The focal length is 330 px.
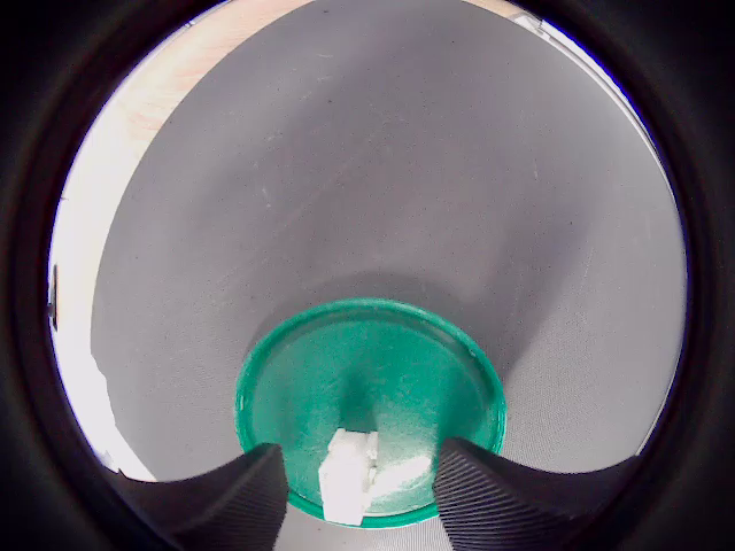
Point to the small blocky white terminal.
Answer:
[346, 474]

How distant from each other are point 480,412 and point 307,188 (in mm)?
86

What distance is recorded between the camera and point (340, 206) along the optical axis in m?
0.093

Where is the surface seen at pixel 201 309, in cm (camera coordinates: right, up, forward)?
(-5.8, -0.9, 9.7)

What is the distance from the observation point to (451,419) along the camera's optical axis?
8.5 cm

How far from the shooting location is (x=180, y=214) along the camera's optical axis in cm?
10.0

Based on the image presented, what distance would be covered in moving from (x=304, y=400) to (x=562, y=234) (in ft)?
0.316

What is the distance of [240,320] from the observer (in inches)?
3.76

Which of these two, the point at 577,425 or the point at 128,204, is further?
the point at 128,204

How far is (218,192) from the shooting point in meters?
0.098

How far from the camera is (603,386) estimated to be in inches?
3.19

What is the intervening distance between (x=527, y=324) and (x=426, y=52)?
0.112 meters

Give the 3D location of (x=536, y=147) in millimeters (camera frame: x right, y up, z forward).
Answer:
(59, 49, 88)

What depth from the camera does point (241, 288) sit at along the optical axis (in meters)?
0.096

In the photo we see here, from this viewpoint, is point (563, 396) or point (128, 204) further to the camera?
point (128, 204)

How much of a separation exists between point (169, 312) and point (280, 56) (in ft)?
0.398

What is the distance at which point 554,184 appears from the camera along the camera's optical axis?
87mm
